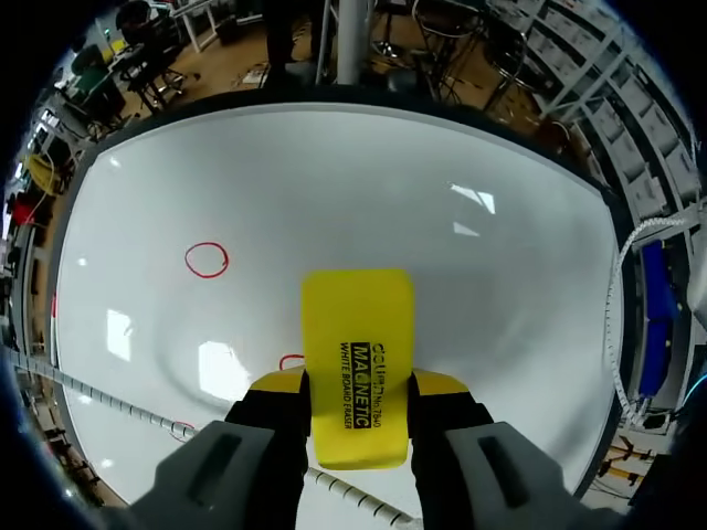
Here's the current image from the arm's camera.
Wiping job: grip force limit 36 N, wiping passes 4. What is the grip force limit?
36 N
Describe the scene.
A gripper holds a yellow magnetic whiteboard eraser over a glossy white board with a few red marks on it. Around the board is a cluttered room with chairs, stools and cables, and shelves of pale bins at the upper right.
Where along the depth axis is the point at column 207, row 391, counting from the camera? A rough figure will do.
13 cm.
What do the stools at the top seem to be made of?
Their frames look like metal.
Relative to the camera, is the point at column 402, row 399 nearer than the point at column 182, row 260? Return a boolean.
True
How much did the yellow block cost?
The photo can't show what it cost, so I can't tell.
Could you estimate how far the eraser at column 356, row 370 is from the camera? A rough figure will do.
9 cm.
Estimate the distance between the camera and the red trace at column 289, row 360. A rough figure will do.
14 cm.
